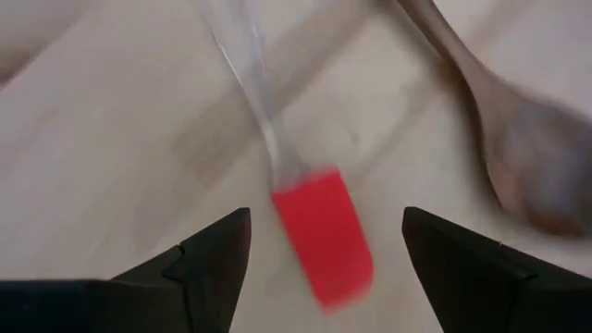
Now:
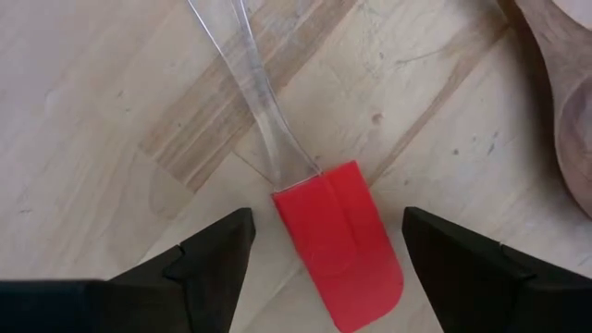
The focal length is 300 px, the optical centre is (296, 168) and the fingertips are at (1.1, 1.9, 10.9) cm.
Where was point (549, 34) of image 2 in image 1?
[479, 84]
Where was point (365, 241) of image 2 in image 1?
[345, 230]
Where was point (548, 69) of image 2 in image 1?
[478, 108]
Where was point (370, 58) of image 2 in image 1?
[350, 94]
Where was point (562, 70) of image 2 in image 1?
[488, 109]
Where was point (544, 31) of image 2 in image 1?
[476, 83]
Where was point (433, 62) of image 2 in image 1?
[395, 99]
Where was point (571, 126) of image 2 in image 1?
[496, 148]
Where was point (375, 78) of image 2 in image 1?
[353, 109]
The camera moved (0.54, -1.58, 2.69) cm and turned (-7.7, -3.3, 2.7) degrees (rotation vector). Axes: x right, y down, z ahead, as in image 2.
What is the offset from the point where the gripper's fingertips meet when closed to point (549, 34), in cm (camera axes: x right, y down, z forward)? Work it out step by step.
Match in image 1: (479, 84)
Lens distortion: small
With the camera's turn undone = (479, 84) rotated by (7.7, 3.3, -2.7) degrees = (508, 24)
Parallax in x = 508 - 549 = -41 px
Pixels from centre = 508 - 296 = 212 px
Depth = (focal length * move right - pixels from centre * move ahead) / parallax = (300 * 0.54 - 212 * 2.69) / (-41) = (162 - 570.28) / (-41) = -408.28 / (-41) = 10.0 cm
Right of the camera = (x - centre x) * depth / focal length = (549 - 296) * 10.0 / 300 = 8.4 cm
Down from the camera = (y - centre y) * depth / focal length = (34 - 168) * 10.0 / 300 = -4.5 cm
Offset = (right, down, depth) - fingertips = (8.4, -4.5, 10.0) - (1.1, 1.9, 10.9) = (7.3, -6.4, -0.9) cm
Between the fingers? no
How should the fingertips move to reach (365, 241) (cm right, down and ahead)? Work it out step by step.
Match in image 1: (345, 230)
Lens distortion: small
With the camera's turn undone = (345, 230) rotated by (7.7, 3.3, -2.7) degrees = (364, 187)
Parallax in y = 187 - 241 = -54 px
Pixels from centre = 187 - 168 = 19 px
Depth = (focal length * move down - pixels from centre * move ahead) / parallax = (300 * (-1.58) - 19 * 2.69) / (-54) = (-474 - 51.11) / (-54) = -525.11 / (-54) = 9.7 cm
Right of the camera = (x - centre x) * depth / focal length = (365 - 296) * 9.7 / 300 = 2.2 cm
Down from the camera = (y - centre y) * depth / focal length = (241 - 168) * 9.7 / 300 = 2.4 cm
Offset = (right, down, depth) - fingertips = (2.2, 2.4, 9.7) - (1.1, 1.9, 10.9) = (1.1, 0.5, -1.2) cm
Between the fingers? yes
